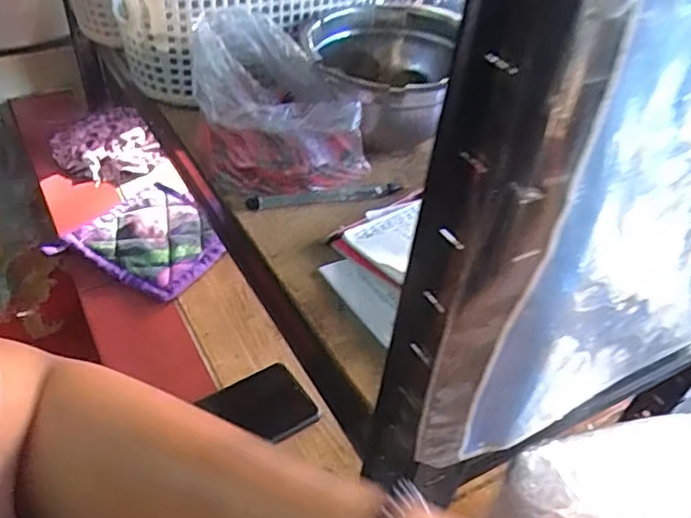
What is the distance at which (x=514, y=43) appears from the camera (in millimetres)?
169

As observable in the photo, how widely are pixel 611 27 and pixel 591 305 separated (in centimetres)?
12.1

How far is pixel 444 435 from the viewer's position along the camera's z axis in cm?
26.2

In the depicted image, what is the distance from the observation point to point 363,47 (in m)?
0.601

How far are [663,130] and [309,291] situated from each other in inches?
9.50

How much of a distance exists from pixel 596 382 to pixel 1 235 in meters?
1.038

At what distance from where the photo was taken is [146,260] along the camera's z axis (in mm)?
716

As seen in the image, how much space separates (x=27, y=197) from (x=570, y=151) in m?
1.051

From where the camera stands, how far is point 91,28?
26.73 inches

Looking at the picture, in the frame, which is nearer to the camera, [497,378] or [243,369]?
[497,378]

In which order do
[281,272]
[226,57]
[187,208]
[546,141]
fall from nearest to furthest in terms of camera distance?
1. [546,141]
2. [281,272]
3. [226,57]
4. [187,208]

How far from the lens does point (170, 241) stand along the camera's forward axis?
749 mm

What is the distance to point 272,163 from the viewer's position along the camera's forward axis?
469 mm

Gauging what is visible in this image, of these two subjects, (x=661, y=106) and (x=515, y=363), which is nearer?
(x=661, y=106)

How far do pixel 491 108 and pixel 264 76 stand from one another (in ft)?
1.317

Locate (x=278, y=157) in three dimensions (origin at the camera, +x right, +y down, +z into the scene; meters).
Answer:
(-0.053, -0.079, 0.468)

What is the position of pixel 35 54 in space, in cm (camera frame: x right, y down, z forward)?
(-54.1, -35.7, 103.2)

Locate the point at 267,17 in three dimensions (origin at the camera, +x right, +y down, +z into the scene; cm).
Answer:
(-6.9, -21.0, 53.1)

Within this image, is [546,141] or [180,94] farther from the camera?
[180,94]

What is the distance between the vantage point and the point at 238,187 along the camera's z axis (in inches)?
18.71

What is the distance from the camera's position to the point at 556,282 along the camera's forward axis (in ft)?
0.702

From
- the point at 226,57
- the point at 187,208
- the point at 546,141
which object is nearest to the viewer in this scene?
the point at 546,141

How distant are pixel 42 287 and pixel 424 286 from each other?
1.024 metres
